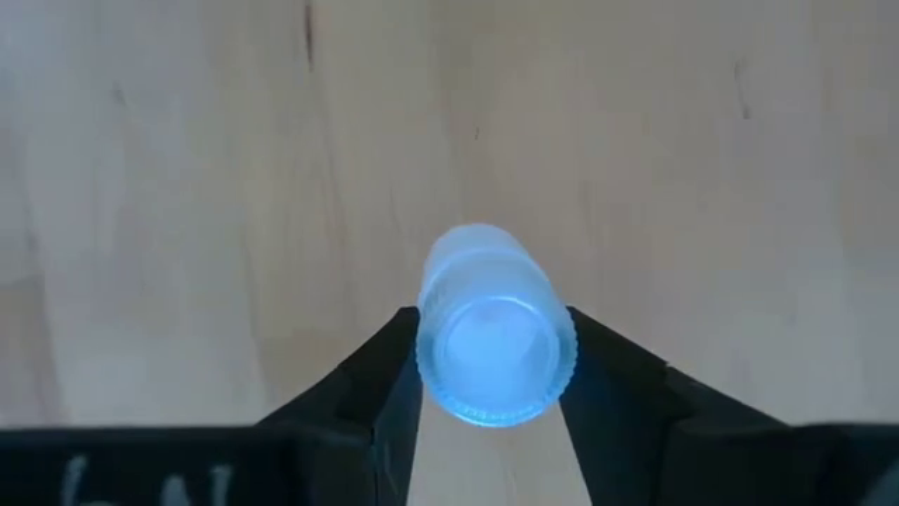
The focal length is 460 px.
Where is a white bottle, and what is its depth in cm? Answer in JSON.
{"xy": [497, 342], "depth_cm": 8.6}
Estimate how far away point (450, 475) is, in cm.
19.0
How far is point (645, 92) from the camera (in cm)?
17.9
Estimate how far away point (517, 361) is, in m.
0.09
